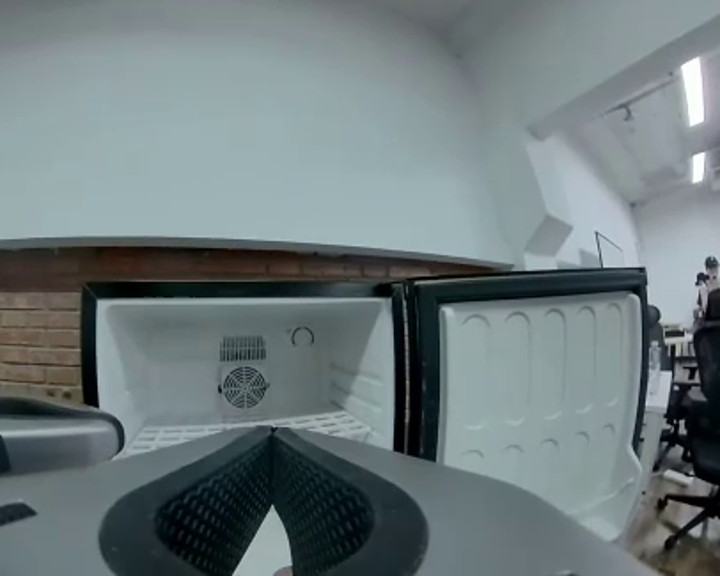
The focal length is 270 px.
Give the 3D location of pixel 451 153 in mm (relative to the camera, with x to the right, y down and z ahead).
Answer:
(478, -661, 1295)

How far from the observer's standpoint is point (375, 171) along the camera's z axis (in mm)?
1003

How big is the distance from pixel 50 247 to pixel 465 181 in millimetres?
1711

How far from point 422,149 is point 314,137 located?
1.783ft

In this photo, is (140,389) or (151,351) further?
(151,351)

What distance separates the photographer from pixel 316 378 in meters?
0.542

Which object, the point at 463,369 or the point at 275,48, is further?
the point at 275,48

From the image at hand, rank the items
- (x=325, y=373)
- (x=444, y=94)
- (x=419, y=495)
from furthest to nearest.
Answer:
(x=444, y=94)
(x=325, y=373)
(x=419, y=495)

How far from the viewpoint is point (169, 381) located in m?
0.398

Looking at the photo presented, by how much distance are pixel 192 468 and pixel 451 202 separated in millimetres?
1327

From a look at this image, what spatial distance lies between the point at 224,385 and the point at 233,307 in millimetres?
241

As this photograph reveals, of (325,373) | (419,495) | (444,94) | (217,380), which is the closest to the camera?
(419,495)

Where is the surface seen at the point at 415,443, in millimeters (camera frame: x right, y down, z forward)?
(82, 204, 337)

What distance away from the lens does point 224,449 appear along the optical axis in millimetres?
76

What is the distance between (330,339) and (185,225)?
1.661ft

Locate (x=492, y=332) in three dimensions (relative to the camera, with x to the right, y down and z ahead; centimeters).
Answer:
(17.9, 5.8, 36.2)

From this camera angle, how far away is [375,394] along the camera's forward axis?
405 mm

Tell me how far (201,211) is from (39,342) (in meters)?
0.670

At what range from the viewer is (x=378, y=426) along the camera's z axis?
392 millimetres

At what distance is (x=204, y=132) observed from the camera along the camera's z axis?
26.44 inches

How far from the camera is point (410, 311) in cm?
36.3

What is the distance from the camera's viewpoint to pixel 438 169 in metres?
1.216

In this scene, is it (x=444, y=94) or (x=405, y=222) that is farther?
(x=444, y=94)
